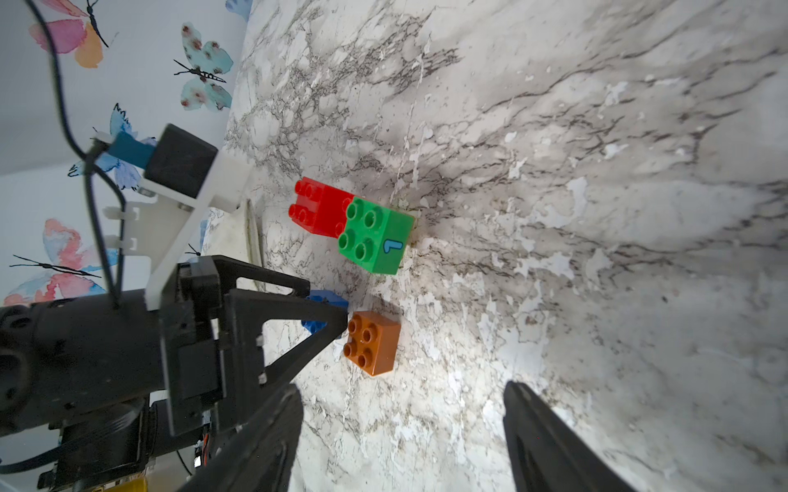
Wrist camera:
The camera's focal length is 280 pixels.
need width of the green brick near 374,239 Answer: Around 33 millimetres across.
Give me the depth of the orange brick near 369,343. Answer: Roughly 180 millimetres.
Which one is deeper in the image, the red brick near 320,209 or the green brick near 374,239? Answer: The more distant is the red brick.
